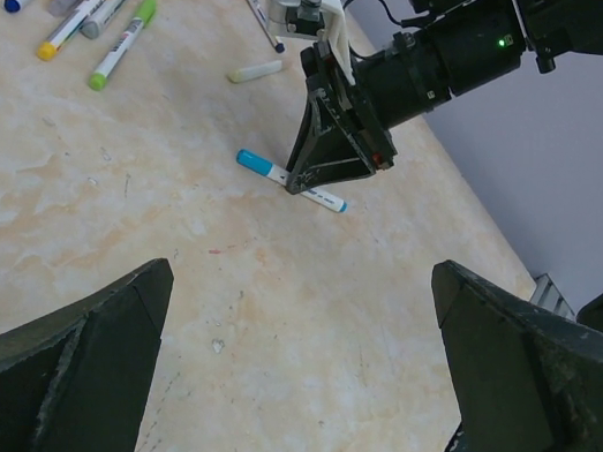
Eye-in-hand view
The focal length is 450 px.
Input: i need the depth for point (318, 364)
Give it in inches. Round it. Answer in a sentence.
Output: Point (318, 364) has a depth from the camera of 13 in.
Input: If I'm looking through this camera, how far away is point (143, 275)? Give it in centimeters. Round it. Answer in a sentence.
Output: From the viewpoint of this photo, point (143, 275) is 13 cm away.
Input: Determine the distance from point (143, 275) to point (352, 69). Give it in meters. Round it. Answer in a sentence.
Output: A straight line from point (143, 275) to point (352, 69) would be 0.24 m long.
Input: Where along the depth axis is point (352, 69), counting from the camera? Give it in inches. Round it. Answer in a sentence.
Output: The distance from the camera to point (352, 69) is 12 in.
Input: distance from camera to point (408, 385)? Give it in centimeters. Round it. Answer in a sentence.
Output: From the lens, point (408, 385) is about 38 cm away.
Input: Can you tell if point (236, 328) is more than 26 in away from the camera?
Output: no
